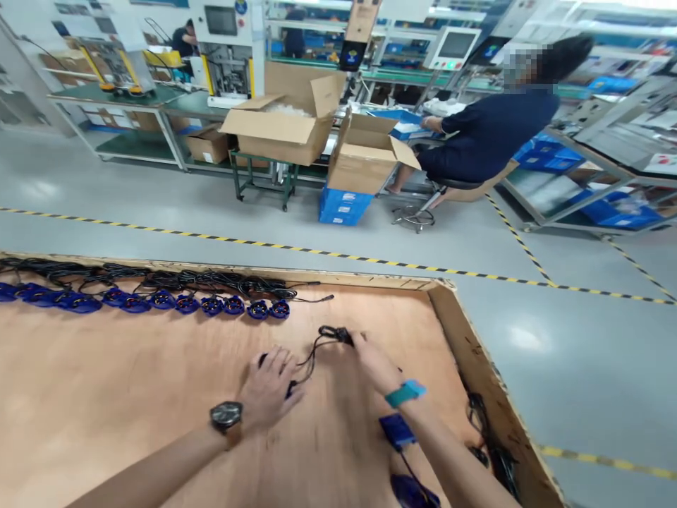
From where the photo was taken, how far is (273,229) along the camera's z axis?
75.23 inches

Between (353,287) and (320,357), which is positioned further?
(353,287)

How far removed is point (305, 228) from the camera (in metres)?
1.950

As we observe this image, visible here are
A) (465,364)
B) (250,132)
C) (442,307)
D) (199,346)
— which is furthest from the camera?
(250,132)

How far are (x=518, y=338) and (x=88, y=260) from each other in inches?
94.25

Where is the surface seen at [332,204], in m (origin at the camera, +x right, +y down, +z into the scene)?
(-0.065, -0.526, 1.818)

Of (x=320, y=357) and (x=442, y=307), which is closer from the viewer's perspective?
(x=320, y=357)

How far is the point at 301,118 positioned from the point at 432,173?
1.058 meters

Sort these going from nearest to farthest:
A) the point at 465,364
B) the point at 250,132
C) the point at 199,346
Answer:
the point at 199,346 → the point at 465,364 → the point at 250,132

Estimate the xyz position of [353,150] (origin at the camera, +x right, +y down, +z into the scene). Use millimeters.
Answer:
(84, -893, 1503)

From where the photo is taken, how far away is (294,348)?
0.494 m

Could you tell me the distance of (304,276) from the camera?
0.581 m

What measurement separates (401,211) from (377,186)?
0.769 m

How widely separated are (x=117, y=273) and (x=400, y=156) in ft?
5.605

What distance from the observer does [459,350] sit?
0.618 meters

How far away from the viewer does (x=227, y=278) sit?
51.2 cm

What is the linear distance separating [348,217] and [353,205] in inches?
8.11

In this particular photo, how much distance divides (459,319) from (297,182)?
6.516 feet

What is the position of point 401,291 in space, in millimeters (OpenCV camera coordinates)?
(169, 141, 699)

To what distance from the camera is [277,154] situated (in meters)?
1.387

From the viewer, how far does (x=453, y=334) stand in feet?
2.115

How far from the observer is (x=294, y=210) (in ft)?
6.619
